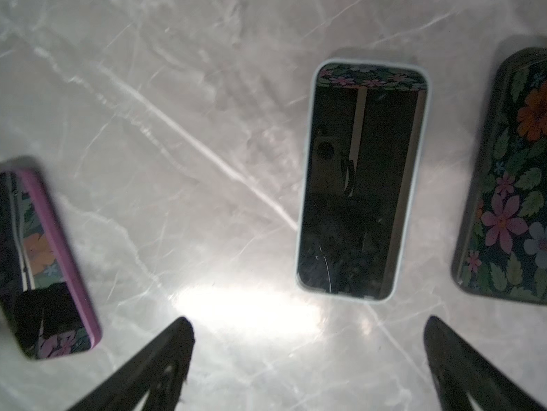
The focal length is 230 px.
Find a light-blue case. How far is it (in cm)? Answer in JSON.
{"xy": [360, 181], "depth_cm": 15.7}
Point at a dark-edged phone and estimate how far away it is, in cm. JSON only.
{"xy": [537, 178], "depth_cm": 14.5}
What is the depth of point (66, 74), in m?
0.166
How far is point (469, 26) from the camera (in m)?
0.145
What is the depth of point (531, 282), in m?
0.155
